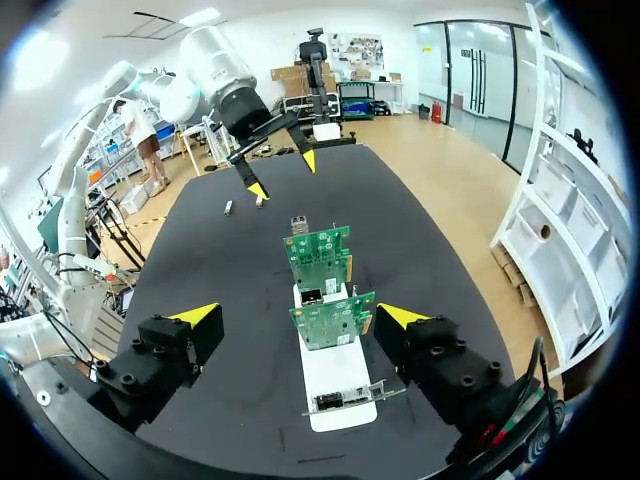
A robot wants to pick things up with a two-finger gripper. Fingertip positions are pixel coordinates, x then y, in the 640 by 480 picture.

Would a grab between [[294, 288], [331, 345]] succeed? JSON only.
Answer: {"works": true}

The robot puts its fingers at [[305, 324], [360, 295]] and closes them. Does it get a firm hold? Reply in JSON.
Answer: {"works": false, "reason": "finger_hits_object"}

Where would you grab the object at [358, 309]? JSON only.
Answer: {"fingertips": [[281, 314], [382, 307]]}

